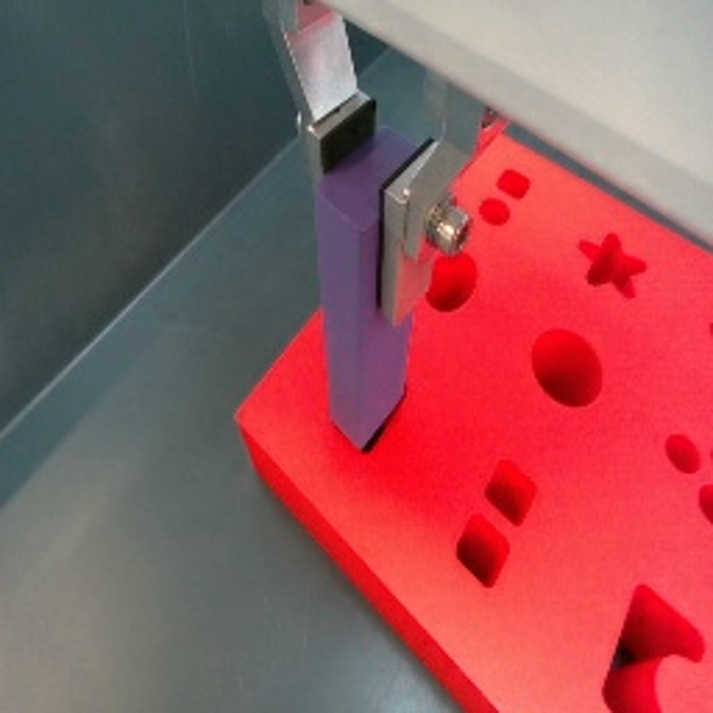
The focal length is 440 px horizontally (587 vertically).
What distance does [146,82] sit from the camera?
0.274m

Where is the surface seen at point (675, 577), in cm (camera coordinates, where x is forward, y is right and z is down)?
(17.5, 13.3, 6.8)

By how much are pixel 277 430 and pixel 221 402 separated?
77 millimetres

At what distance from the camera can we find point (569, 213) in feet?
0.864

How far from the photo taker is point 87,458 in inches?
10.02

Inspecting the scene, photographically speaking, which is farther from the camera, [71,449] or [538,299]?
[71,449]

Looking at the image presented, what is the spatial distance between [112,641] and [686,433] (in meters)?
0.286

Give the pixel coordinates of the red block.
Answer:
(530, 505)

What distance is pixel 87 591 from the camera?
8.77 inches

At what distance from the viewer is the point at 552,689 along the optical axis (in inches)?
6.28

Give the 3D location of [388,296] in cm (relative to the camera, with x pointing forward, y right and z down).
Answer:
(13.7, 1.3, -1.4)

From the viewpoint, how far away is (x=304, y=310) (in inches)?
11.73

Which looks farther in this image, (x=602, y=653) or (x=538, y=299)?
(x=538, y=299)

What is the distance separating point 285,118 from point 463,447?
0.265 metres

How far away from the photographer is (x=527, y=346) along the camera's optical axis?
0.223 metres

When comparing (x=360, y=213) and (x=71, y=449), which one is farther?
(x=71, y=449)

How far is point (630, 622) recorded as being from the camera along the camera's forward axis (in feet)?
0.639
